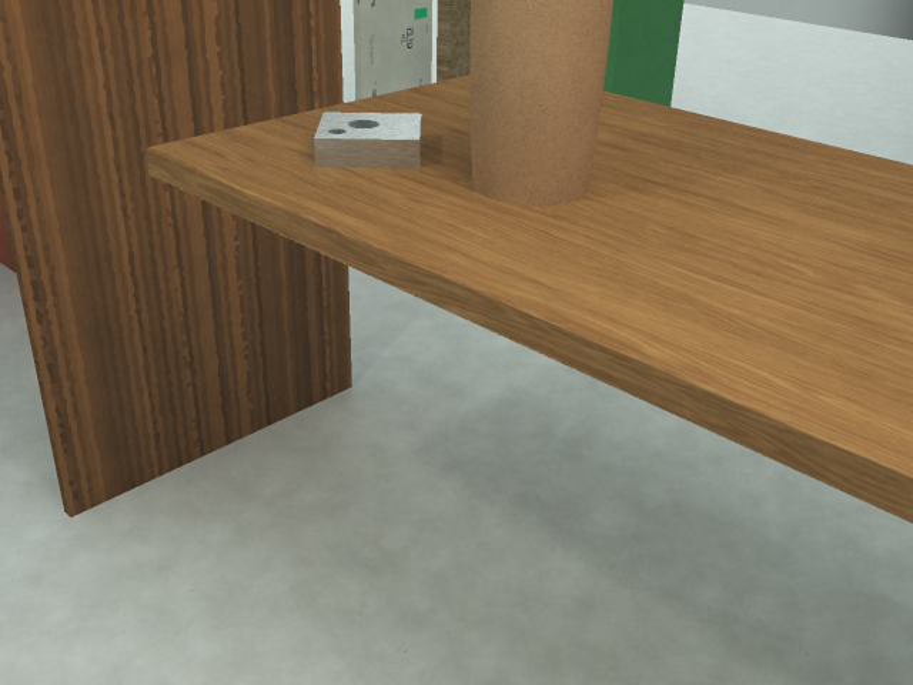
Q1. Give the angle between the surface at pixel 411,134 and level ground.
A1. about 2°

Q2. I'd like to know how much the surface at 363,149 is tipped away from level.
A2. about 90°

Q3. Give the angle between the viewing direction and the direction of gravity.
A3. about 62°

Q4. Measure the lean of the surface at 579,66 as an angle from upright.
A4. about 1°

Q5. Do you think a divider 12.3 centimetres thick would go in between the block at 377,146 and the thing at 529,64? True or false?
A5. false

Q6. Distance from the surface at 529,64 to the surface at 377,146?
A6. about 19.5 centimetres

